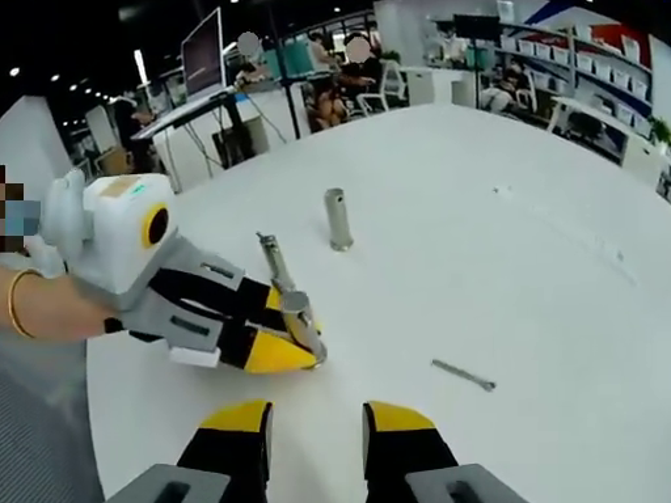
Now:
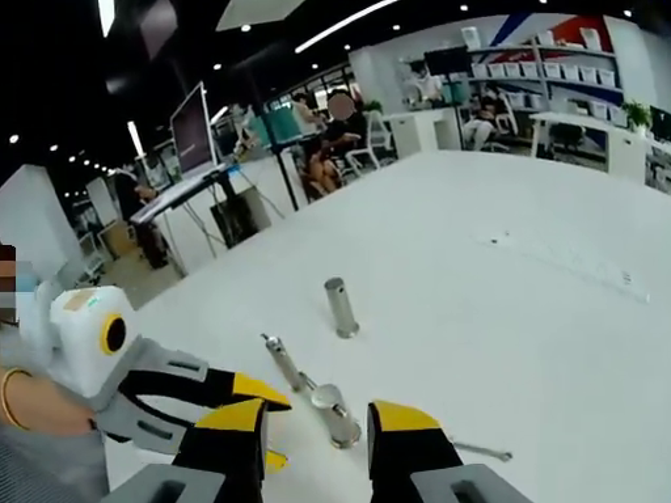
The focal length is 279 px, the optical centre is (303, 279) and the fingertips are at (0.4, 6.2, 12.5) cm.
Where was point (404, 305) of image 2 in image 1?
[400, 230]
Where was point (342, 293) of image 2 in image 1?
[341, 203]
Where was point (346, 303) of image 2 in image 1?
[343, 214]
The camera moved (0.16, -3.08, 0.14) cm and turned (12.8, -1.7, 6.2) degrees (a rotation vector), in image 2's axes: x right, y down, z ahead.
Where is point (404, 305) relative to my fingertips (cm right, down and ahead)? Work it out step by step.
Same point in image 1: (400, 230)
Lens distortion: too large to triangulate
Estimated depth ≈ 29.8 cm
Right of the camera ≈ 11.3 cm
Down from the camera ≈ 2.9 cm
Offset = (right, down, depth) − fingertips = (11.3, 2.9, 29.8) − (0.4, 6.2, 12.5) = (10.9, -3.3, 17.3) cm
If I closed now, would that point be between the fingertips? no
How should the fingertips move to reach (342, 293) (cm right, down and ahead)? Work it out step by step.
Same point in image 1: (341, 203)
Lens distortion: too large to triangulate
Estimated depth ≈ 25.9 cm
Right of the camera = (x − centre x) × depth / focal length = (342 − 303) × 25.9 / 279 = 3.6 cm
Down from the camera = (y − centre y) × depth / focal length = (293 − 279) × 25.9 / 279 = 1.3 cm
Offset = (right, down, depth) − fingertips = (3.6, 1.3, 25.9) − (0.4, 6.2, 12.5) = (3.2, -4.9, 13.4) cm
If I closed now, would that point be between the fingertips? no
